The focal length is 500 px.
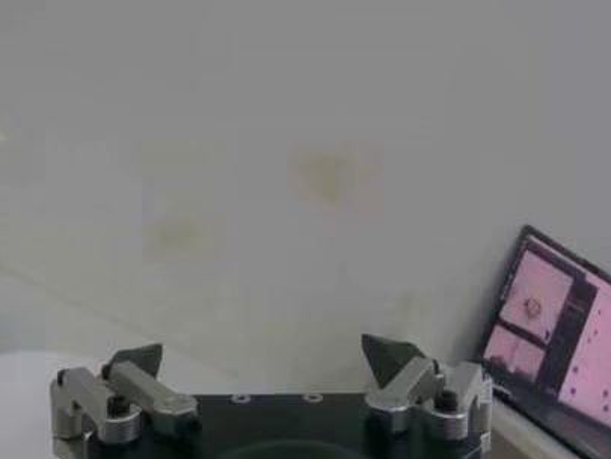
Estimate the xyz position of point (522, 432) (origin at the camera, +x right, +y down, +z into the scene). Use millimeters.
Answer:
(235, 222, 573)

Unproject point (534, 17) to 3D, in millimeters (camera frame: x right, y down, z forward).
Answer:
(354, -331, 826)

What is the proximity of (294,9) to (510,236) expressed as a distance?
0.504 meters

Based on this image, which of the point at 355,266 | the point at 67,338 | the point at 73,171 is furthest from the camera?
the point at 355,266

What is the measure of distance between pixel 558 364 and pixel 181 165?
70.4 cm

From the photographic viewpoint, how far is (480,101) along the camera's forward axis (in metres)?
0.814

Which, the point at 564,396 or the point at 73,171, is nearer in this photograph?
the point at 73,171

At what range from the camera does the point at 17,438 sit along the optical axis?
0.327 metres

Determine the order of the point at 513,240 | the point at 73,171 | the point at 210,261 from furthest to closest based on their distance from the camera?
the point at 513,240 → the point at 210,261 → the point at 73,171

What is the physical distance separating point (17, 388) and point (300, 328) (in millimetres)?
449

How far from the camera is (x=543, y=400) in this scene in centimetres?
85.5

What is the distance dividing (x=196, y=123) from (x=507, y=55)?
1.642 ft

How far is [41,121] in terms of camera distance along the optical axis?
60.5cm

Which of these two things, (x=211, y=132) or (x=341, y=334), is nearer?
(x=211, y=132)

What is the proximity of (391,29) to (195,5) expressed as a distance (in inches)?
11.29

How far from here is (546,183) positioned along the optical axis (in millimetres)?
880

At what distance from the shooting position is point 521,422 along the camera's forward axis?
2.070ft

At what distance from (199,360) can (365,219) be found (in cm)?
32.3

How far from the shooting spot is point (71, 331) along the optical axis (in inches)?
21.65

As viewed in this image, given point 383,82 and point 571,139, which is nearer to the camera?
point 383,82

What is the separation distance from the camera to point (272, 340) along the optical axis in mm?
746

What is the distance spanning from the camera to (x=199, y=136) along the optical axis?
0.671 metres

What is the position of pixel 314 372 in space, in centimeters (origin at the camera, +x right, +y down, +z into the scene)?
(1.2, 22.1, 77.6)
